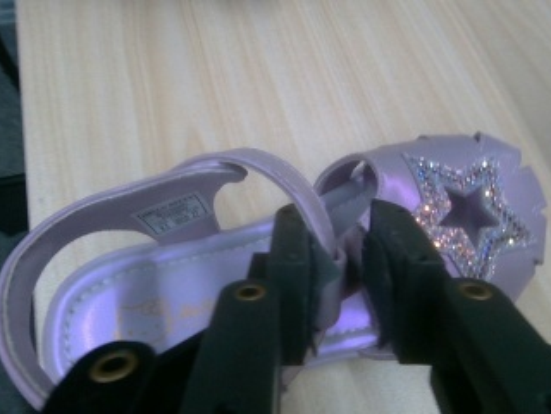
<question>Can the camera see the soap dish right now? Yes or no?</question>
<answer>No.</answer>
<question>Can the camera see the lilac star-studded sandal right now? Yes or no?</question>
<answer>Yes.</answer>
<question>Does point <191, 257> or point <286, 114> sit farther from the camera?</question>
<answer>Point <286, 114>.</answer>
